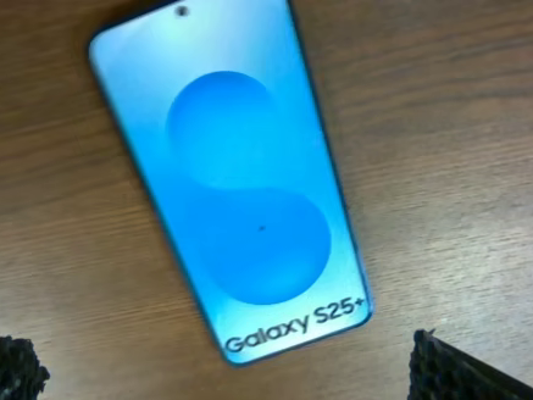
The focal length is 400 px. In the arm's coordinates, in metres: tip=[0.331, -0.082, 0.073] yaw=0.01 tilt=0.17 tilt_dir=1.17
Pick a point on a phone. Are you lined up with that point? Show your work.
Phone: pixel (200, 68)
Spot straight below the gripper: (212, 245)
Error right in the image ≈ -0.004 m
Error up in the image ≈ 0.071 m
Image right, in the arm's axes = (cos(yaw), sin(yaw)) = (cos(0.01), sin(0.01)) = (1.000, 0.010)
Image up, in the arm's axes = (-sin(yaw), cos(yaw)) = (-0.010, 1.000)
Move = error right * image right + error up * image up = -0.004 * (1.000, 0.010) + 0.071 * (-0.010, 1.000) = (-0.005, 0.071) m
Goal = tip + move = (0.331, -0.082) + (-0.005, 0.071) = (0.326, -0.011) m
Length of the move = sqrt((-0.005)^2 + 0.071^2) = 0.071 m
Lined up (within 0.02 m)? 0.071 >= 0.02, so no
